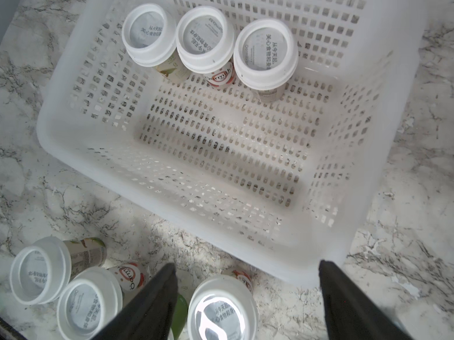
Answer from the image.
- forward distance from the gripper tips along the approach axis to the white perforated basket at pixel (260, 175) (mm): 180
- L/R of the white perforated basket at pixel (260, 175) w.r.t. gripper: right
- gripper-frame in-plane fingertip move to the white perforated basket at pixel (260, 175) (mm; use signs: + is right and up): 22, -50
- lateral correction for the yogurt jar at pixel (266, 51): right
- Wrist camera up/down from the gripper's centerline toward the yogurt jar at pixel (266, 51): up
